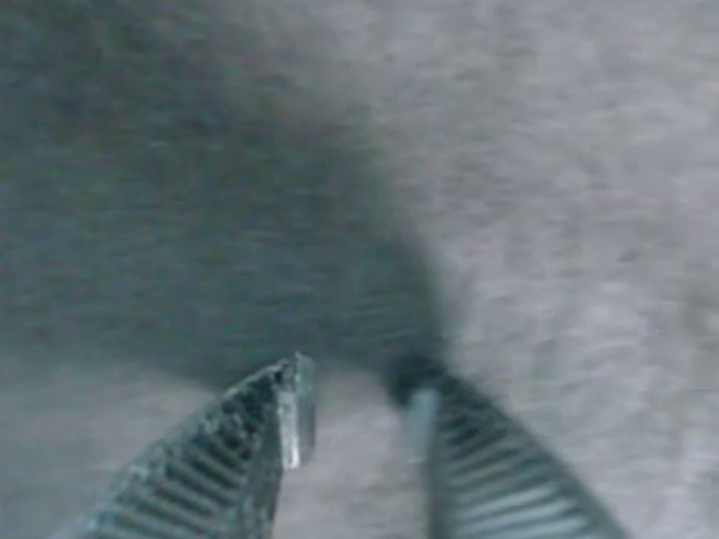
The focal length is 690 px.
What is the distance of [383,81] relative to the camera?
11.9 cm

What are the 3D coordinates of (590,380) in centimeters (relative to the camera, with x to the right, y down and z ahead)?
(4.4, 2.1, 13.1)

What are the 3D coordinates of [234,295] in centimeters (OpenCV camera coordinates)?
(-2.4, 0.5, 13.2)

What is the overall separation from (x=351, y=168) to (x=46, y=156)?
0.176 ft

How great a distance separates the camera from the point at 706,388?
13.1cm

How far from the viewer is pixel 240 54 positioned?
12.0 cm

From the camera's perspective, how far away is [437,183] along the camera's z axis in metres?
0.125

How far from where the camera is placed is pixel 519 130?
0.120 m

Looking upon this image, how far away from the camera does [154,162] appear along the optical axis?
12.6cm

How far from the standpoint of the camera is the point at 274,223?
0.129 metres

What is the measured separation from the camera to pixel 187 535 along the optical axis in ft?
0.282

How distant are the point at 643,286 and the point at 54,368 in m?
0.112

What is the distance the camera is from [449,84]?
11.9 cm

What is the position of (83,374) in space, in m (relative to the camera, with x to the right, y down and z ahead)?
(-0.053, 0.020, 0.133)

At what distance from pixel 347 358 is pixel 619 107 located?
0.216 ft

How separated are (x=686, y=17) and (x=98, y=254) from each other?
0.357ft

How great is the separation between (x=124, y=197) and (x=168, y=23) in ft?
0.104

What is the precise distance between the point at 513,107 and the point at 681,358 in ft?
0.187
